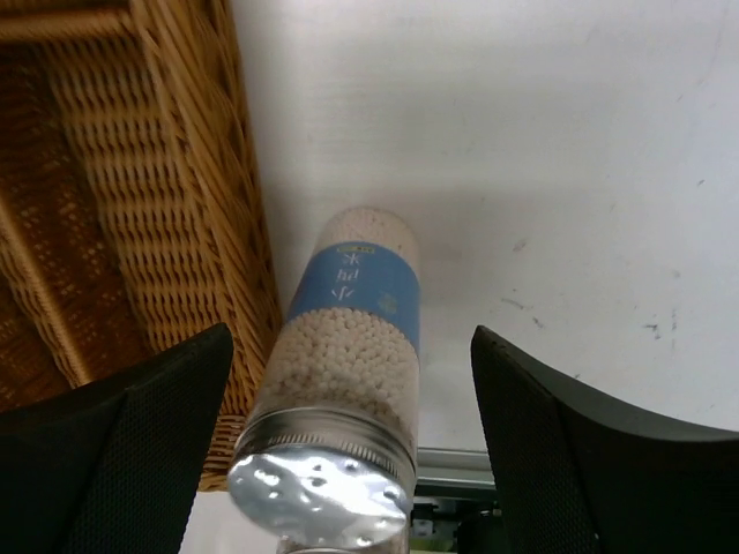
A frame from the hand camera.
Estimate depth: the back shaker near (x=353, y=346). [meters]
I'd say 0.154 m.

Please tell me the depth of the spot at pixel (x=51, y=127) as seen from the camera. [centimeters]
Roughly 21.8 cm from the viewpoint.

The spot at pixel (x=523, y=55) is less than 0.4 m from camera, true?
Yes

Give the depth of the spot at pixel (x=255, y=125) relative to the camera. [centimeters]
I'd estimate 22.3 cm.

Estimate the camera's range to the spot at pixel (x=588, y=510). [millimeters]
It's 69 mm away.

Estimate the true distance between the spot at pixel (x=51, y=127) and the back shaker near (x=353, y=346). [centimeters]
Somewhere around 19.0 cm.

